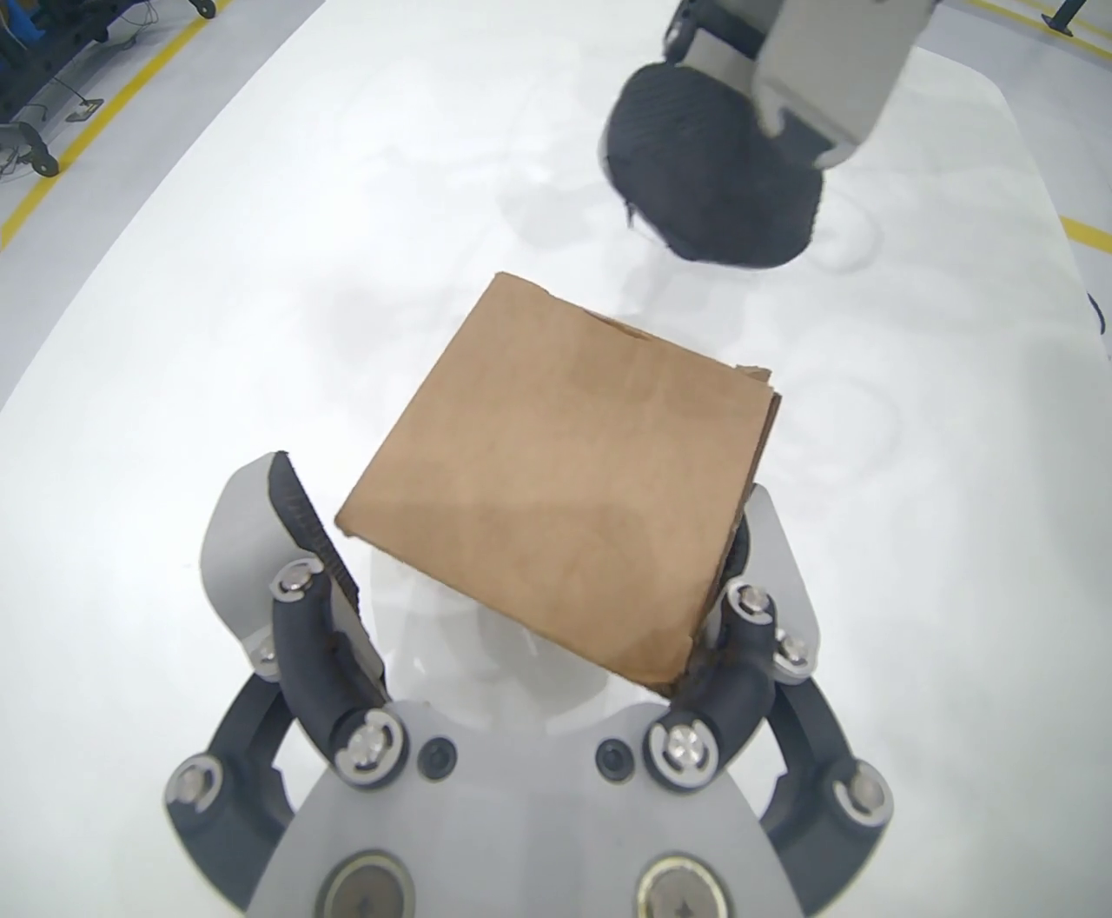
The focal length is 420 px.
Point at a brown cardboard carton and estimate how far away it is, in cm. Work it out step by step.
Location: (569, 467)
Edge pixels: (405, 411), (730, 538)
Span in pixels = √((730 − 405)² + (538 − 411)²) = 349 px
Actual span ≈ 8.2 cm
Depth = focal length × actual span / span in pixels = 420 × 8.2 / 349 = 9.9 cm
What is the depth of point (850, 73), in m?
0.060
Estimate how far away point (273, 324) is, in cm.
20.2
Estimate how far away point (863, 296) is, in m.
0.222
